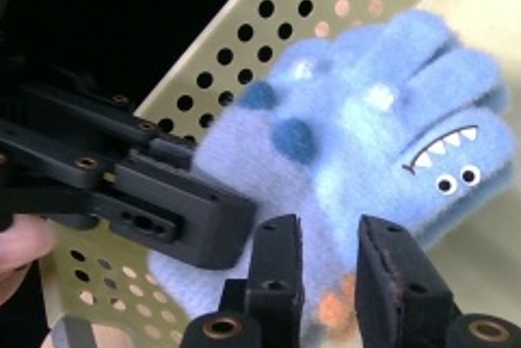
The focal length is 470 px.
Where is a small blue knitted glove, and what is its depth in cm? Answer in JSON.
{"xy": [366, 135], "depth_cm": 13.6}
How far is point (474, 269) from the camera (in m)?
0.189
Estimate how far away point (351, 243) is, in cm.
13.4
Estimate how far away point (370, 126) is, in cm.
13.6
